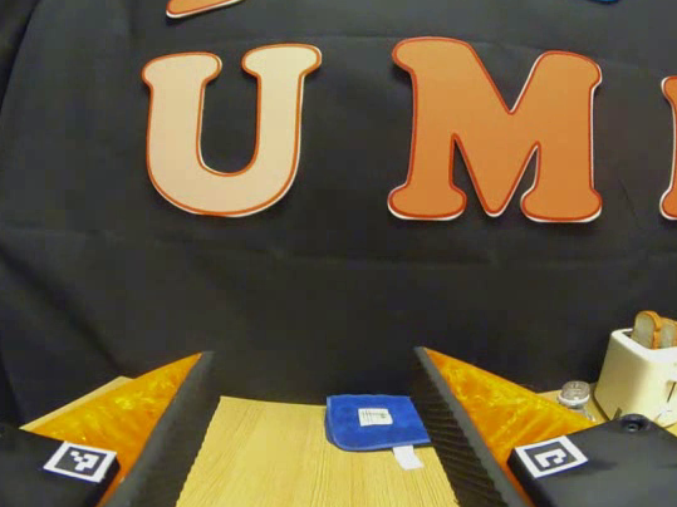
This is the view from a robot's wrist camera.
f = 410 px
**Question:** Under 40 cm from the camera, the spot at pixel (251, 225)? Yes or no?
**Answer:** no

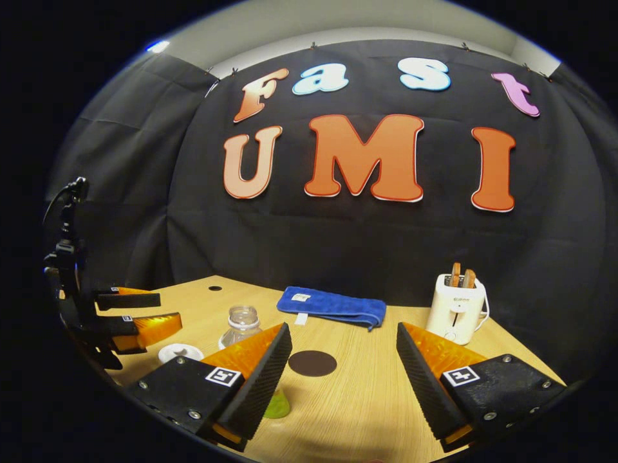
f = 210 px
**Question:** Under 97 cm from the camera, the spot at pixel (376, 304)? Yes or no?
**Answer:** yes

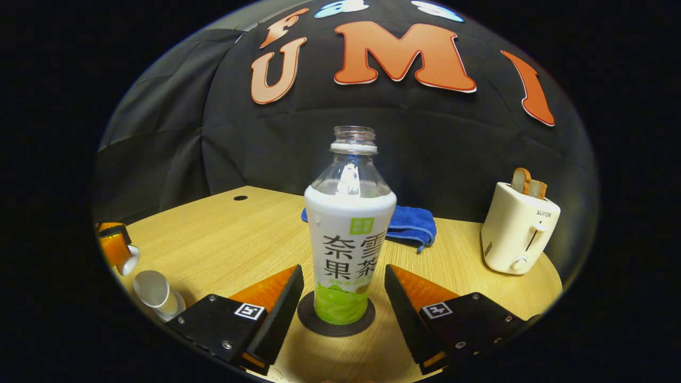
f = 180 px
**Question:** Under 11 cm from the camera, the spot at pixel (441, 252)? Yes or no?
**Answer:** no

